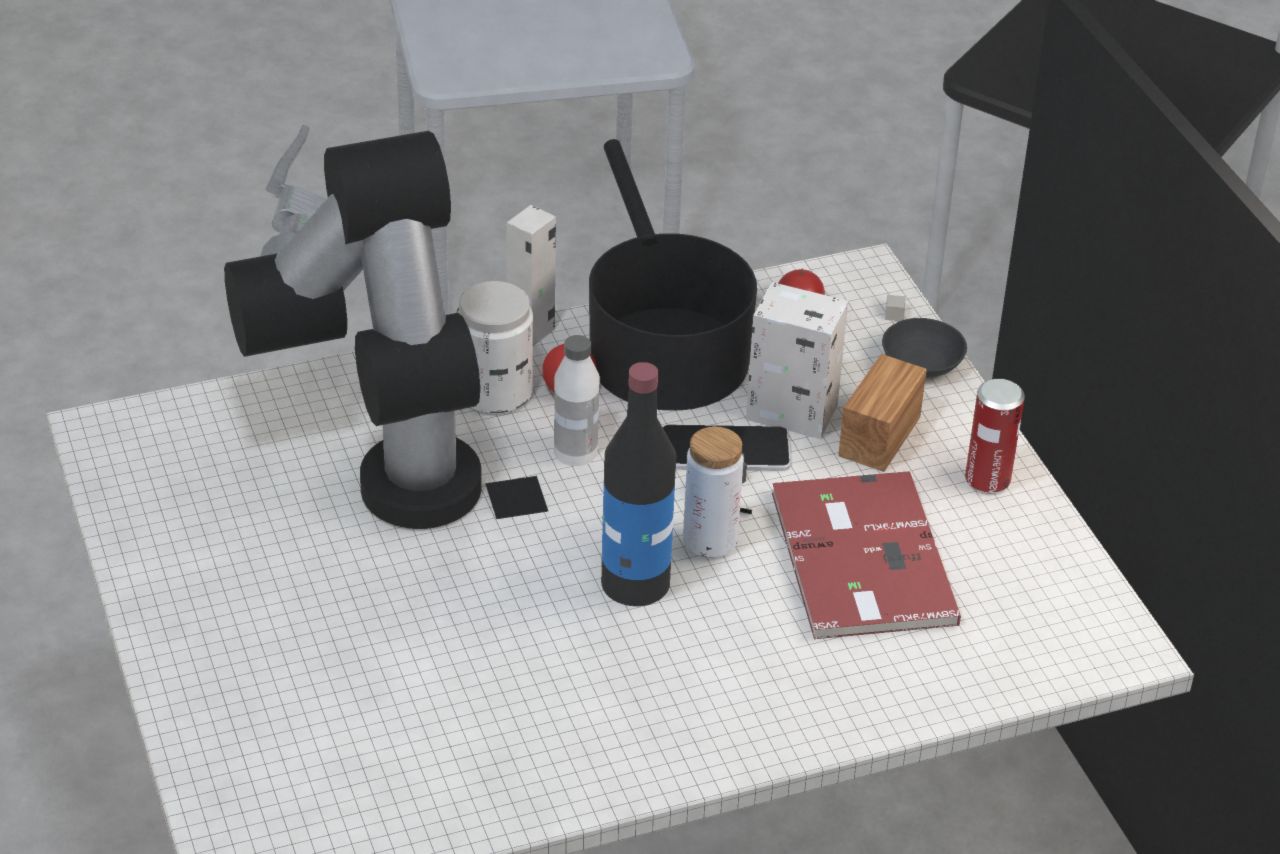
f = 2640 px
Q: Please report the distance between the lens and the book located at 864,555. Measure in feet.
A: 9.6 feet
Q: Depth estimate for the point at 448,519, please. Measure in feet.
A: 9.7 feet
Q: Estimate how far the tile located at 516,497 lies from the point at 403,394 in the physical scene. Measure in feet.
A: 0.7 feet
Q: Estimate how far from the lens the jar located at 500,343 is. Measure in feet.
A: 10.0 feet
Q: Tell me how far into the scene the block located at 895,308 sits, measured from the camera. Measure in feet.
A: 10.7 feet
